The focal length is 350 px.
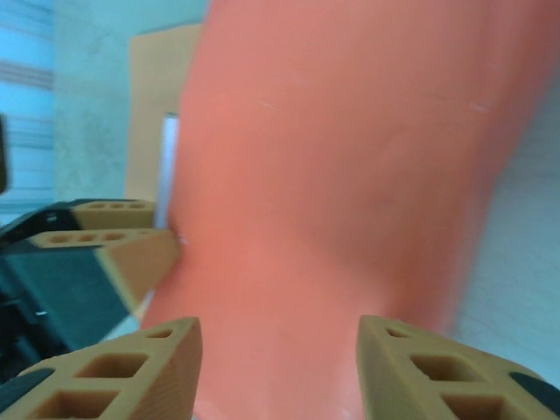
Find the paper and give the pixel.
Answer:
[350,157]

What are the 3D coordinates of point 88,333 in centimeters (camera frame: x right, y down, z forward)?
(-8.9, 5.9, 16.1)

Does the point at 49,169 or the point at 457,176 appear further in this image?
the point at 49,169

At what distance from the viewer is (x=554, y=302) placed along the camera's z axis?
0.424 ft

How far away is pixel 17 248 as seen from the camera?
0.152 meters

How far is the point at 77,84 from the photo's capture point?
498 millimetres

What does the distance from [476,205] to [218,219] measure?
0.114m

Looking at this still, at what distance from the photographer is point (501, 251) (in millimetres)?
140

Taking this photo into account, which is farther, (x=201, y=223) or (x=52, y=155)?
(x=52, y=155)

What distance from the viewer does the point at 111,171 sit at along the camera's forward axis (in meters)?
0.418

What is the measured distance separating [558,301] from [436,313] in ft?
0.147

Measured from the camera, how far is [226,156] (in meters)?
0.157

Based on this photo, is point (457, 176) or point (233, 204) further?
point (233, 204)

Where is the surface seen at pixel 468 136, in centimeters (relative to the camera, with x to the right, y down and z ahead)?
(7.5, -2.8, 13.5)

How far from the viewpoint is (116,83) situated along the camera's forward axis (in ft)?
1.307

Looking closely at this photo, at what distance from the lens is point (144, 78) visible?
34.8 centimetres

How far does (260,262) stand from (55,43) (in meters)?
0.624

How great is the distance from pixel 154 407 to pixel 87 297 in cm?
11.3
